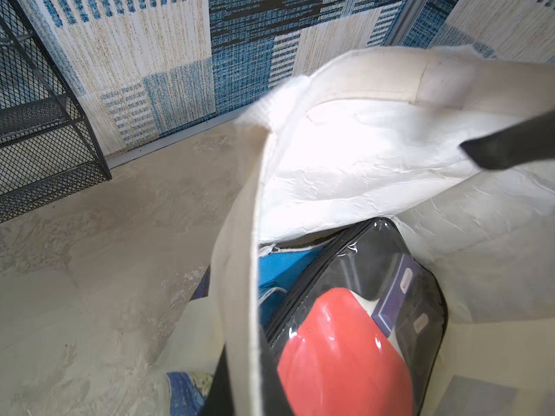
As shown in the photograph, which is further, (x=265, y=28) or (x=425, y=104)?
(x=265, y=28)

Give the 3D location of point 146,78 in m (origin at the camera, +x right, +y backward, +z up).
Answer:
(-0.212, -0.348, 0.197)

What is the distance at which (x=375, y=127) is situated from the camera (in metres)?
0.15

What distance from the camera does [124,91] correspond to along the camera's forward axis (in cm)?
33.8

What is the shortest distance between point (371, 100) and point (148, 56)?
354mm

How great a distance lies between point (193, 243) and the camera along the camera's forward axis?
13.34 inches

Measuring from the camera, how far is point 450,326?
29.8 centimetres

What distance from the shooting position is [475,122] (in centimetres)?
15.6

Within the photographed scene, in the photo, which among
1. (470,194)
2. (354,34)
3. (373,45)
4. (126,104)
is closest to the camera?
(470,194)

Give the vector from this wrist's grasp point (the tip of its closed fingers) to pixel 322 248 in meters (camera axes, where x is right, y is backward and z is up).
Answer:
(0.056, -0.148, 0.010)

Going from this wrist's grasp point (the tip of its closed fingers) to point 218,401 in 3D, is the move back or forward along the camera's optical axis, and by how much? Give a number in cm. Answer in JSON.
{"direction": "back", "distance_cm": 3.4}

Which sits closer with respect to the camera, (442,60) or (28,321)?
(442,60)

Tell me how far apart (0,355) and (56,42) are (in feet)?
1.18

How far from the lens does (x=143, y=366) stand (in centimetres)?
26.5

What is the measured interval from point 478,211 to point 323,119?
0.617 feet

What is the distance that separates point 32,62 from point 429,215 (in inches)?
18.53

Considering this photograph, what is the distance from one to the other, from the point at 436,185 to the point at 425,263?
0.397 ft

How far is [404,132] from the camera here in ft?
0.52

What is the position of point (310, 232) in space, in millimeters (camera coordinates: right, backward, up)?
(29, -230, -22)

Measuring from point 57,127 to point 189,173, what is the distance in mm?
192

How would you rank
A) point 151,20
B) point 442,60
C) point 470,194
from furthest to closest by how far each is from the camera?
point 151,20 > point 470,194 > point 442,60

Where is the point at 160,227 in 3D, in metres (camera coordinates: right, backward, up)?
(-0.182, -0.339, -0.028)

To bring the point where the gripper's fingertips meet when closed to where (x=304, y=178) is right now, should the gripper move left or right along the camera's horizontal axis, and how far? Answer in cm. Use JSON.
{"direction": "right", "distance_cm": 3.0}

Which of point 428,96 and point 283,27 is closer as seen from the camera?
point 428,96

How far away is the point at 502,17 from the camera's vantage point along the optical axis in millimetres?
548

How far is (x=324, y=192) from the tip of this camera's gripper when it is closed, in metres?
0.12

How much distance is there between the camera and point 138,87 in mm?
348
